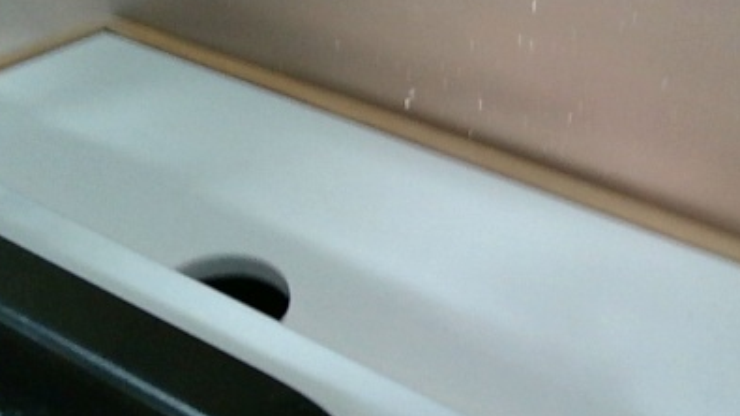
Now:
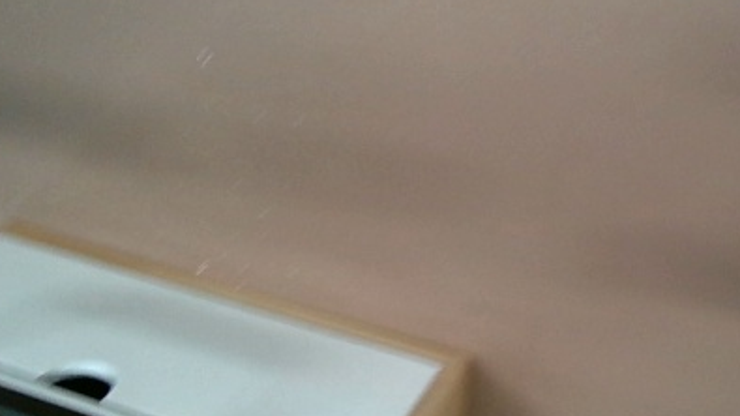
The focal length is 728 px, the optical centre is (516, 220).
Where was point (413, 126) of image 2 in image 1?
out of view
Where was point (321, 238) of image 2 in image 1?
[638, 56]
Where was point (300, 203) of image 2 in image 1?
out of view
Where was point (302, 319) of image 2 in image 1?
[585, 196]
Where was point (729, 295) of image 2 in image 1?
out of view
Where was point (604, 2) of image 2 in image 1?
out of view
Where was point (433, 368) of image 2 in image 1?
out of view
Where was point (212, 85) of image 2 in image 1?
out of view
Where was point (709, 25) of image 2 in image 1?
out of view
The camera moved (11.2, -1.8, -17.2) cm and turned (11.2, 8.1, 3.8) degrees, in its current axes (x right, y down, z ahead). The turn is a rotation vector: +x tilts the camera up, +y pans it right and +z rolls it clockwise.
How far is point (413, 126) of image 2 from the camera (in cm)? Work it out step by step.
Match in image 1: out of view, so can't triangulate
Depth: about 35.8 cm
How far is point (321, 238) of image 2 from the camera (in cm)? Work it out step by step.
Match in image 1: (638, 56)
Lens distortion: small
Without the rotation = (638, 56) rotated by (-11.2, -8.1, -3.8) degrees = (526, 198)
Parallax in x = 526 - 321 = 205 px
Pixels from centre = 526 - 516 = 10 px
Depth = (focal length * move right - pixels from centre * move ahead) / parallax = (728 * 11.2 - 10 * (-17.2)) / 205 = (8153.6 - (-172)) / 205 = 8325.6 / 205 = 40.6 cm
